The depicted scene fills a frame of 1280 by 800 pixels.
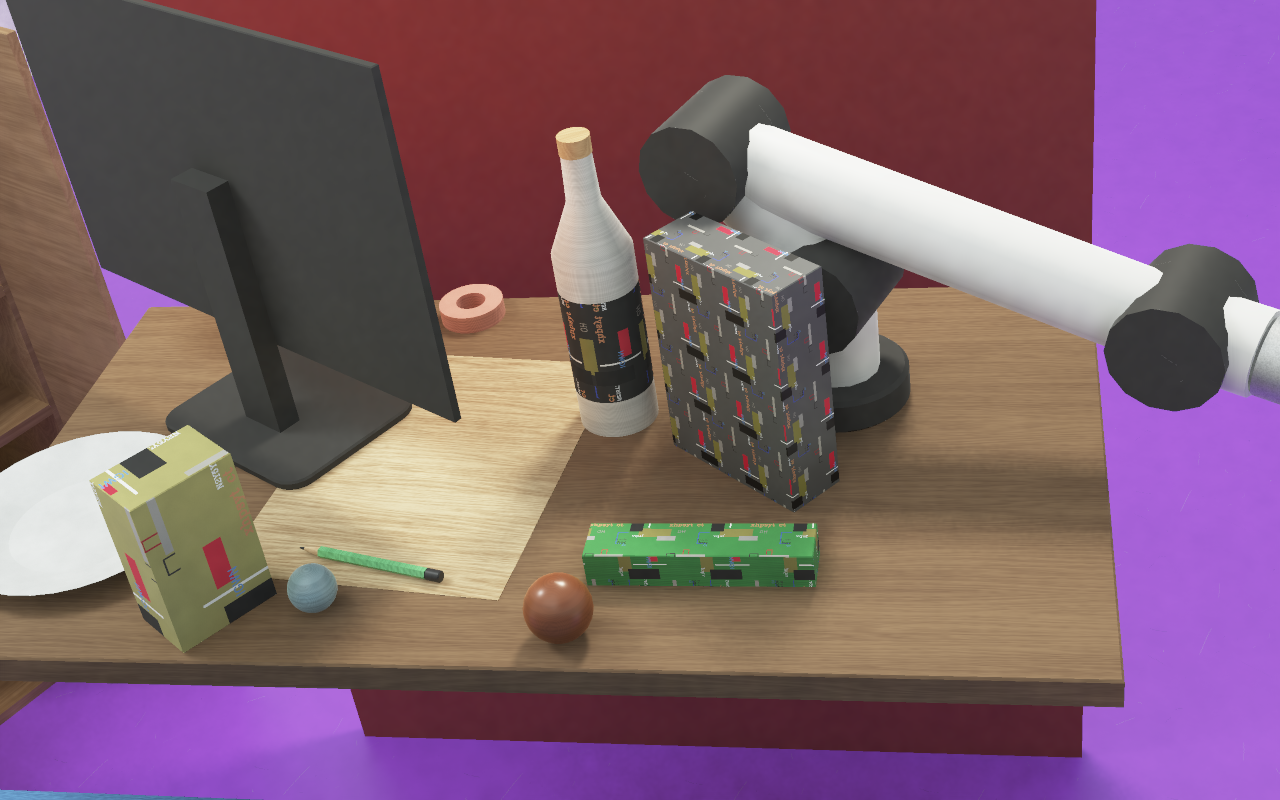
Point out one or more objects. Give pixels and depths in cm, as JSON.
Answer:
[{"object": "monitor", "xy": [250, 219], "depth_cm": 159.7}]

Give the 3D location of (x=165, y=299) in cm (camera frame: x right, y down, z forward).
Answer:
(-105.3, -22.3, 386.6)

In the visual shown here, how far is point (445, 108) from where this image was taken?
2.003 meters

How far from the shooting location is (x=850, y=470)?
157.2 centimetres

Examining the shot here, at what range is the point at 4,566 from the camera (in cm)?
160.8

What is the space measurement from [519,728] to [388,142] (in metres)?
1.398

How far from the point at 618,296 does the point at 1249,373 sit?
544 mm

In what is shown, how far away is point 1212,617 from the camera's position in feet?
8.643

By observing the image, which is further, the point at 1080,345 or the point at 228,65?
the point at 1080,345

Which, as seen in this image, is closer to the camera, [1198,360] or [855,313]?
[1198,360]

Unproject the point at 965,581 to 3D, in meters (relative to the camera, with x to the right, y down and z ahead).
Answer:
(0.267, 0.149, 1.432)

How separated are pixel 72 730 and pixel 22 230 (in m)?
0.820

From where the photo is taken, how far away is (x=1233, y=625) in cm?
261.5

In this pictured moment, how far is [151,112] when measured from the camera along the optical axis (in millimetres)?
1617

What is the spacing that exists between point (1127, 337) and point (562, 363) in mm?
590

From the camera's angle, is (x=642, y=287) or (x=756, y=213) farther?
(x=642, y=287)

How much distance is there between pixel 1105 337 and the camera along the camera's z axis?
1.465 m

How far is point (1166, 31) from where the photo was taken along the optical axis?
431.0 centimetres
